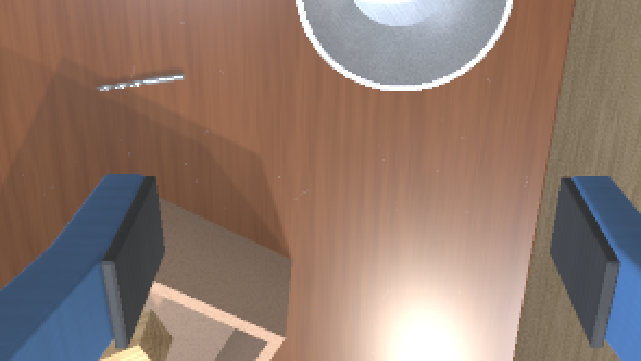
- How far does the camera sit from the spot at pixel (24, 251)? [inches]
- The depth is 17.8 inches.
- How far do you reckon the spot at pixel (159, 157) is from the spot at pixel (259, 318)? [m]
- I'd say 0.111 metres.
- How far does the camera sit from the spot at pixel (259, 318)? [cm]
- Roughly 39.4 centimetres.
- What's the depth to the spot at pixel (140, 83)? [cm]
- Its depth is about 39.2 centimetres.
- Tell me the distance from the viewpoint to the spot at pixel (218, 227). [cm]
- 44.0 centimetres or so.
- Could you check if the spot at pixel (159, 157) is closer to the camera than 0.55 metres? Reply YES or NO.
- YES
